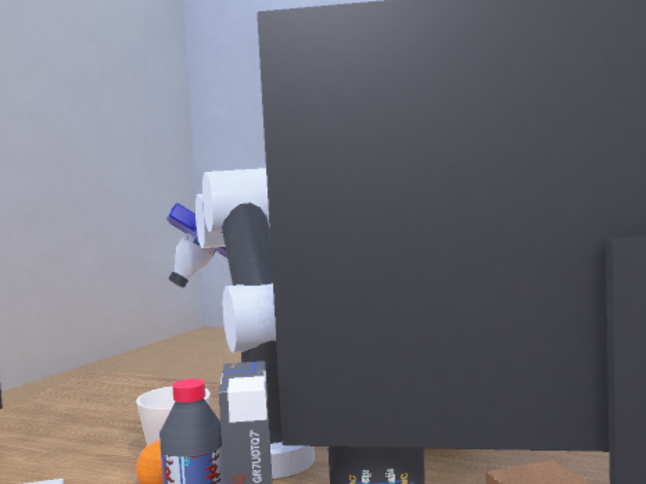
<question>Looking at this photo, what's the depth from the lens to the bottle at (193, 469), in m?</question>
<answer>About 0.709 m.</answer>
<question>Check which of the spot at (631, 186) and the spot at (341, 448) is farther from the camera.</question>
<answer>The spot at (341, 448).</answer>
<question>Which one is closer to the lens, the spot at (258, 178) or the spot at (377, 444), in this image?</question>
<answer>The spot at (377, 444).</answer>
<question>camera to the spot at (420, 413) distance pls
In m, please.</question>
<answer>About 0.619 m.</answer>
